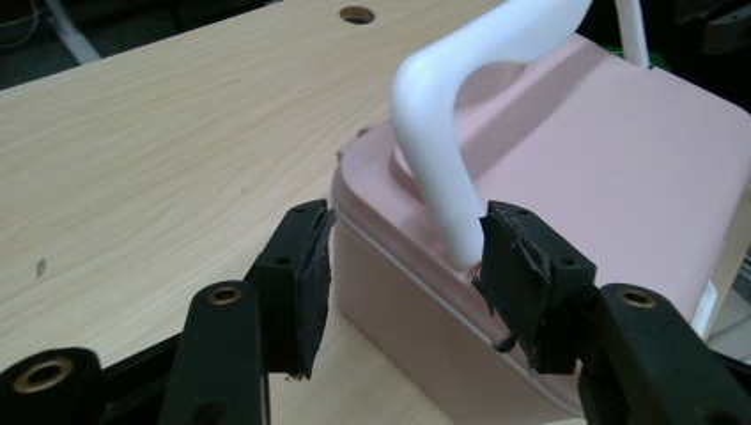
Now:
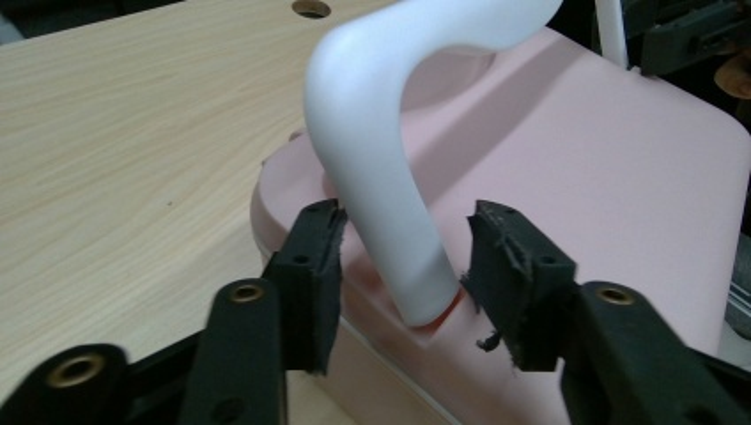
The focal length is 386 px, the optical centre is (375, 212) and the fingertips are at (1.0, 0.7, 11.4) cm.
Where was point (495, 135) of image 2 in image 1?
[523, 128]
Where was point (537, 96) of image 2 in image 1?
[561, 94]
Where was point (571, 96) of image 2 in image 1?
[590, 94]
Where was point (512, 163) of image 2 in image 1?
[537, 152]
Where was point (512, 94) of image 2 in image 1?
[540, 93]
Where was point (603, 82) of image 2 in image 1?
[623, 82]
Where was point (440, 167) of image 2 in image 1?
[478, 156]
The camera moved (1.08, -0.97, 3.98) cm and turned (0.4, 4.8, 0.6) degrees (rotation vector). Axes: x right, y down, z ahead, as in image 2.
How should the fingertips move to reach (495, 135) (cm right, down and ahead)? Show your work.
In image 1: (523, 128)
Lens distortion: small
Without the rotation = (523, 128) rotated by (-0.4, -4.8, -0.6) degrees = (486, 132)
Parallax in x = 486 - 495 = -9 px, too small to triangulate
Estimated depth: about 18.3 cm
Right of the camera = (x - centre x) * depth / focal length = (495 - 375) * 18.3 / 386 = 5.7 cm
Down from the camera = (y - centre y) * depth / focal length = (135 - 212) * 18.3 / 386 = -3.7 cm
From the fingertips = (right, down, depth) - fingertips = (5.7, -3.7, 18.3) - (1.0, 0.7, 11.4) = (4.7, -4.4, 6.9) cm
Would closing now pinch that exact spot? no
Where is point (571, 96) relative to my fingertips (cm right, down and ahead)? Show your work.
In image 1: (590, 94)
Lens distortion: small, but the point shifts too little to triangulate reliably
Estimated depth: about 20.6 cm
Right of the camera = (x - centre x) * depth / focal length = (571 - 375) * 20.6 / 386 = 10.5 cm
Down from the camera = (y - centre y) * depth / focal length = (96 - 212) * 20.6 / 386 = -6.2 cm
From the fingertips = (right, down, depth) - fingertips = (10.5, -6.2, 20.6) - (1.0, 0.7, 11.4) = (9.5, -6.9, 9.2) cm
Would closing now pinch that exact spot? no
